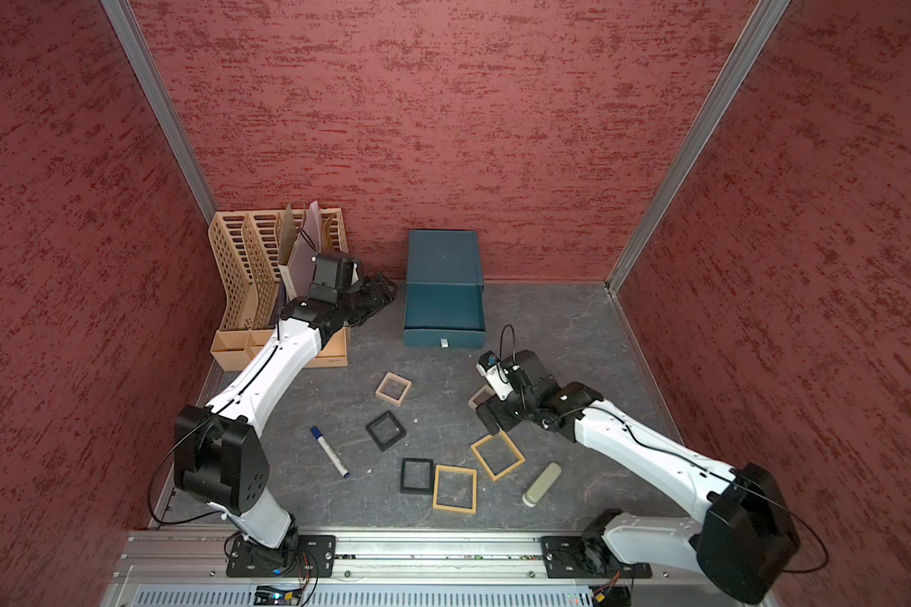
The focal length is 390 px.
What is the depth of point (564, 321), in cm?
114.5
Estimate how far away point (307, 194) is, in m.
1.030
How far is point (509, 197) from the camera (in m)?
1.030
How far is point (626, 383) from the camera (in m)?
1.013
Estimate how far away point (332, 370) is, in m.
1.028
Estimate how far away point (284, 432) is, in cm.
92.2
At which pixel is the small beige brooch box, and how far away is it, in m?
(395, 390), 0.990 m
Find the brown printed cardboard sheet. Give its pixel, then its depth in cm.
(286, 228), 96.5 cm
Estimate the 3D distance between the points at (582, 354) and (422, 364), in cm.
44.7
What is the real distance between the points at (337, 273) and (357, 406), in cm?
43.7
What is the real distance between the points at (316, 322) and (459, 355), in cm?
56.3
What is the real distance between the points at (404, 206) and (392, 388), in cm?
49.2
